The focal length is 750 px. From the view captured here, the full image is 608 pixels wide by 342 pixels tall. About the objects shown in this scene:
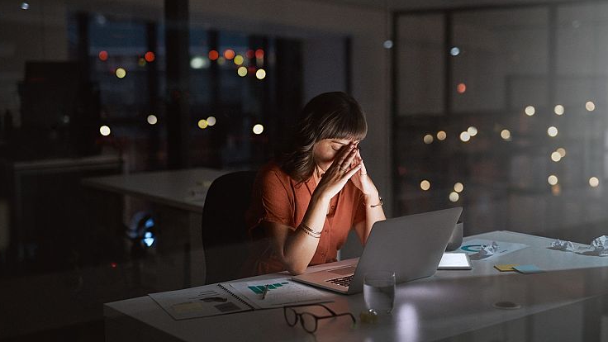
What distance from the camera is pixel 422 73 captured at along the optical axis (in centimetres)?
501

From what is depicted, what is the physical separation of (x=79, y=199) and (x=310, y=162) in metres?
2.12

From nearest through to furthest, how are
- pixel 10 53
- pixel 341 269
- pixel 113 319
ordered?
1. pixel 113 319
2. pixel 341 269
3. pixel 10 53

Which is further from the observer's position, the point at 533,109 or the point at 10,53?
the point at 533,109

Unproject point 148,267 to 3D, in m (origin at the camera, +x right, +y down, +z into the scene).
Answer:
(-0.90, 0.56, 4.33)

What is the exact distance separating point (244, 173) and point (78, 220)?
6.19 feet

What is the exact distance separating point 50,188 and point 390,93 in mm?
2234

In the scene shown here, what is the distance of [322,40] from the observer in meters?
4.59

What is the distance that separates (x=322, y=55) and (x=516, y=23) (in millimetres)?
1273

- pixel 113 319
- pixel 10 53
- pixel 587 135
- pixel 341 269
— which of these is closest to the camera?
pixel 113 319

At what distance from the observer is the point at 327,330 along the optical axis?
1543mm

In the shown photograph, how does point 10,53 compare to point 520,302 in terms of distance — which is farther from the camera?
point 10,53

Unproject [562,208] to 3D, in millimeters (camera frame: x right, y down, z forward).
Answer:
(1657, 240, 4780)

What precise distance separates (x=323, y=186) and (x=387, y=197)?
2.99 m

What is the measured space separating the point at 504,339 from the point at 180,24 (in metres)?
2.90

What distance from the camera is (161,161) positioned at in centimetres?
417

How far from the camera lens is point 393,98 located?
4973 millimetres

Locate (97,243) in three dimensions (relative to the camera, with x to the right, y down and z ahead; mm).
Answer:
(-1153, 403, 4178)

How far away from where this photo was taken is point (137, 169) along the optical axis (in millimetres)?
4114

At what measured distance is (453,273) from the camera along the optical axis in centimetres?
202

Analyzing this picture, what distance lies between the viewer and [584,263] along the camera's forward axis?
6.89ft

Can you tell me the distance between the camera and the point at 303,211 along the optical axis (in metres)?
2.32

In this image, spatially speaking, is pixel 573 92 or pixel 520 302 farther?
pixel 573 92
